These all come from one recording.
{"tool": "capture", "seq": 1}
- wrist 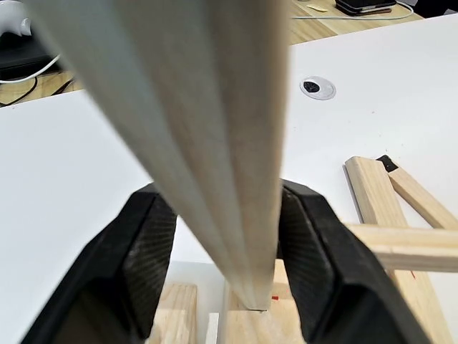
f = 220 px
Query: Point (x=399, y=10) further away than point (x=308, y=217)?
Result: Yes
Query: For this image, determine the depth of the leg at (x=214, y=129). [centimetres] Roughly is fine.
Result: 4 centimeters
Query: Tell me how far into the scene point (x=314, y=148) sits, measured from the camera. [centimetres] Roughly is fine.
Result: 29 centimeters
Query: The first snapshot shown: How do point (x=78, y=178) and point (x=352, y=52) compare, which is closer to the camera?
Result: Point (x=78, y=178)
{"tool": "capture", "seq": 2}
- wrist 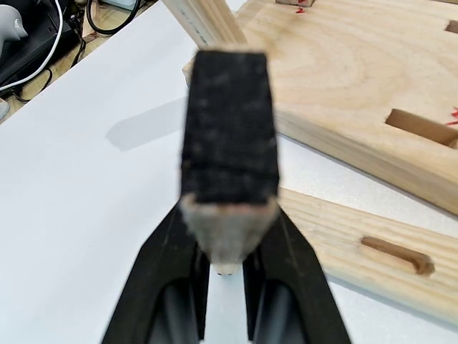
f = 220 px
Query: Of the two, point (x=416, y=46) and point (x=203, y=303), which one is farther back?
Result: Point (x=416, y=46)
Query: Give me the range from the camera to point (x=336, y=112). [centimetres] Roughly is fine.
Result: 14 centimeters
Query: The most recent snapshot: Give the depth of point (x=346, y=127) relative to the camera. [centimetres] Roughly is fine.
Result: 13 centimeters
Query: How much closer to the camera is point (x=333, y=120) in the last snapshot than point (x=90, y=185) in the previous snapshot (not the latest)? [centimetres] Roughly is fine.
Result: 11 centimeters
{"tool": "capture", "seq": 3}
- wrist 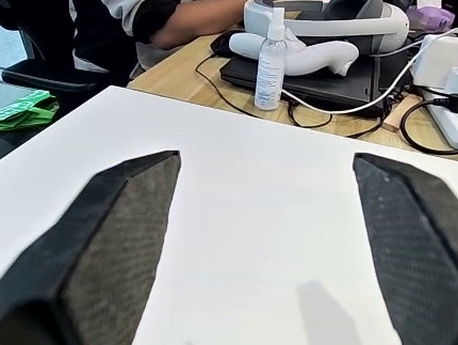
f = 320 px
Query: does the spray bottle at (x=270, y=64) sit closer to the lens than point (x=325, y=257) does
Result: No
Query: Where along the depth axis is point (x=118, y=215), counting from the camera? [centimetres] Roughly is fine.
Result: 7 centimeters
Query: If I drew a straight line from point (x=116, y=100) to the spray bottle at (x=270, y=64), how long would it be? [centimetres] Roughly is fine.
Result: 23 centimeters
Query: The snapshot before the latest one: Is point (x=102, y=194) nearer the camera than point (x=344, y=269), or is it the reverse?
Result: Point (x=344, y=269)
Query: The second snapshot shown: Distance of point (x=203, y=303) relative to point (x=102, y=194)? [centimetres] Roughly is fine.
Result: 17 centimeters
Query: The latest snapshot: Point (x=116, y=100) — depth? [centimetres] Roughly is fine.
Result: 49 centimeters
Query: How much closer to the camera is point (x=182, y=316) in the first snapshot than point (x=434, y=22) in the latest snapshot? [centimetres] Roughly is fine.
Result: 59 centimeters
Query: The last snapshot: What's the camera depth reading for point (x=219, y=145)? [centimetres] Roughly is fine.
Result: 41 centimeters
